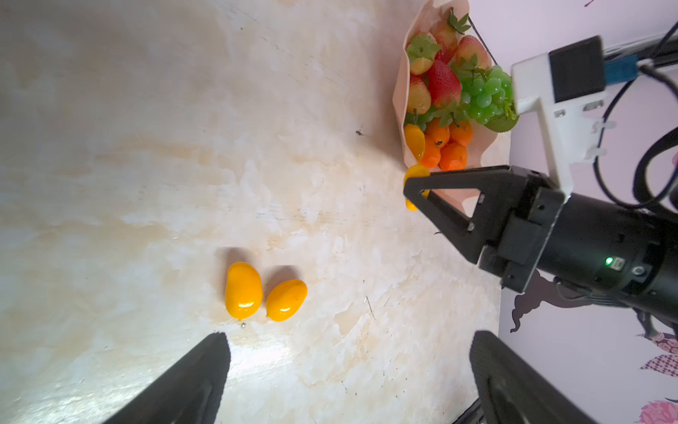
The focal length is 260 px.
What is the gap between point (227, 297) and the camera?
0.610 feet

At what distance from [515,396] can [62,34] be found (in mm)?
240

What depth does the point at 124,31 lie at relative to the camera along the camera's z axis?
5.85 inches

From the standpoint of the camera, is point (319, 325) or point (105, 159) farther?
point (319, 325)

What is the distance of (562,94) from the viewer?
0.155m

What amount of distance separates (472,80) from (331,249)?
0.262 meters

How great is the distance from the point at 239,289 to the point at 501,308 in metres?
0.778

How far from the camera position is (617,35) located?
1.806 feet

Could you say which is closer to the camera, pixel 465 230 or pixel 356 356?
pixel 465 230

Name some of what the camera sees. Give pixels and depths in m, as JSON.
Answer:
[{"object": "bowl", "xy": [401, 81], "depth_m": 0.255}, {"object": "tomato", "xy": [414, 141], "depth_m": 0.284}]

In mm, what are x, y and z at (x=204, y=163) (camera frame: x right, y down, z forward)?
(-93, -32, 181)

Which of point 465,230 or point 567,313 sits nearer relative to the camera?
point 465,230

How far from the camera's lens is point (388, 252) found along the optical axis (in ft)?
1.080

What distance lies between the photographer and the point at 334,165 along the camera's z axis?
261 mm

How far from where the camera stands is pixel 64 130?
0.447 ft

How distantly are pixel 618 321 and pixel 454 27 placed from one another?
69.3 cm

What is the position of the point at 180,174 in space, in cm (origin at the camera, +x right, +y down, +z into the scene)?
(-10.4, -2.4, 17.2)

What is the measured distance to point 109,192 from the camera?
149 mm
